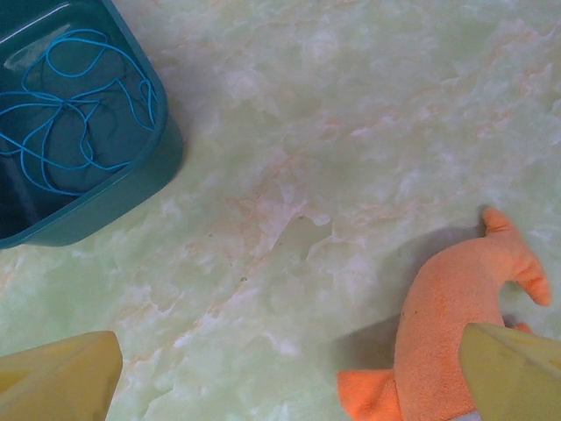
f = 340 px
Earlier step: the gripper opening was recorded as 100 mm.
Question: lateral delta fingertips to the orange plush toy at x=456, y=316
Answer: 90 mm to the right

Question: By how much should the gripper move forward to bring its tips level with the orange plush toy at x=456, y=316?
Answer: 71 mm

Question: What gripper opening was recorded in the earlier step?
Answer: 100 mm

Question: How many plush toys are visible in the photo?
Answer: There is one plush toy visible.

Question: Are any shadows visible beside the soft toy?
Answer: Yes, a soft shadow is visible on the surface to the left of the toy.

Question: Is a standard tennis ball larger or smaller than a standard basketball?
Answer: A standard tennis ball is smaller than a standard basketball.

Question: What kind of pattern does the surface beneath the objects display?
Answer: The surface displays a marbled pattern in pale green, white and pinkish tones.

